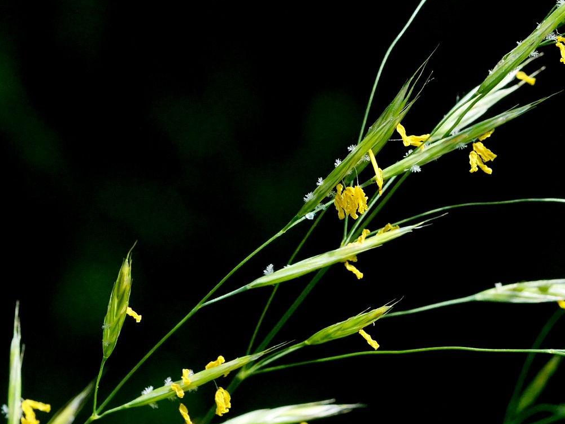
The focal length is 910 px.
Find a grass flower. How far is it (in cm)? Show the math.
Pixel: (347, 326)
Endpoints: (305, 344), (392, 307)
Size in pixels = √((392 - 305)² + (344 - 307)²) = 95 px
True size ≈ 1.2 cm
Distance from the camera = focal length · true size / size in pixels = 910 · 1.2 / 95 = 11.5 cm
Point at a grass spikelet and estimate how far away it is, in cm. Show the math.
Pixel: (193, 381)
Endpoints: (106, 411), (274, 348)
Size in pixels = √((274 - 106)² + (411 - 348)²) = 179 px
True size ≈ 2.2 cm
Distance from the camera = focal length · true size / size in pixels = 910 · 2.2 / 179 = 11.2 cm
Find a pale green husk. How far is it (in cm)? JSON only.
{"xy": [14, 391], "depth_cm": 10.8}
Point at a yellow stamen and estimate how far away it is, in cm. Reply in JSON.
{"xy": [376, 171], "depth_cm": 11.0}
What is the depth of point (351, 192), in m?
0.111
